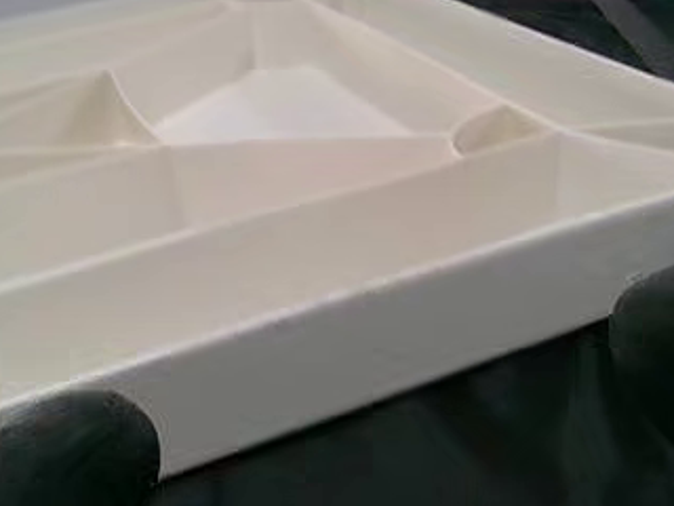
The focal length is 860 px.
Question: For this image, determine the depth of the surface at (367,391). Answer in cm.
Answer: Roughly 20.1 cm.

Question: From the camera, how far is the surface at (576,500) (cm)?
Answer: Roughly 17.8 cm.

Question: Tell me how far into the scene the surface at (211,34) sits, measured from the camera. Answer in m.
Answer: Roughly 0.410 m.

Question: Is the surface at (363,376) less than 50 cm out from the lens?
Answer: Yep.

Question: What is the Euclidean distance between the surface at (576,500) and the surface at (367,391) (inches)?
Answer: Roughly 2.1 in.

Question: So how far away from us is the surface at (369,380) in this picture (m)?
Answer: Roughly 0.199 m.

